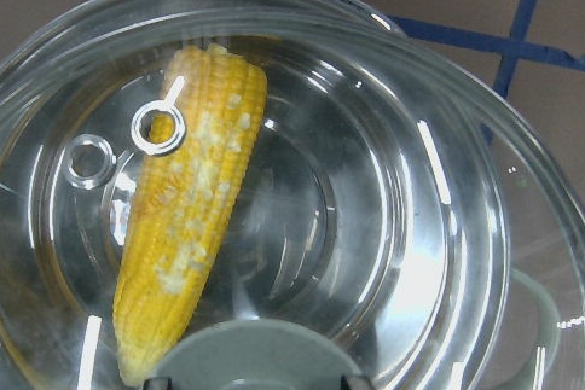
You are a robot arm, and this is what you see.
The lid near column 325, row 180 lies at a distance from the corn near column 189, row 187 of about 0.072 metres.
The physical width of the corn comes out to 0.048 metres.
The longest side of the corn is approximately 0.170 metres.
